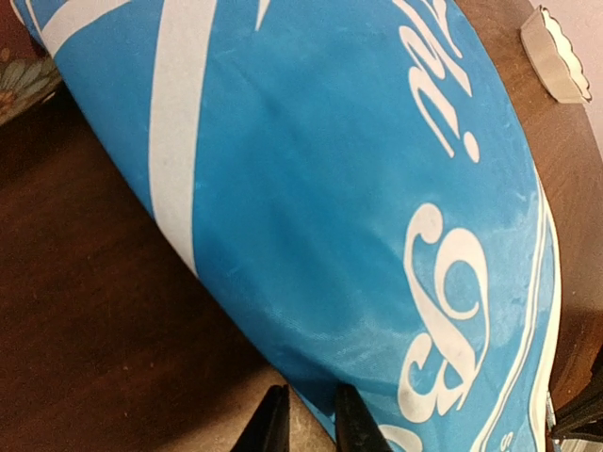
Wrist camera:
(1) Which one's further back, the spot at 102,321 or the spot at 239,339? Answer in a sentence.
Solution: It's the spot at 239,339.
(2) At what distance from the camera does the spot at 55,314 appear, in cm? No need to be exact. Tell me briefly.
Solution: Depth: 8cm.
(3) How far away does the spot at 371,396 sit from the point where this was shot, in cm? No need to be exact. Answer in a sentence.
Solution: It's about 10cm away.
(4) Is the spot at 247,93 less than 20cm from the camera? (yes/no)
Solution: yes
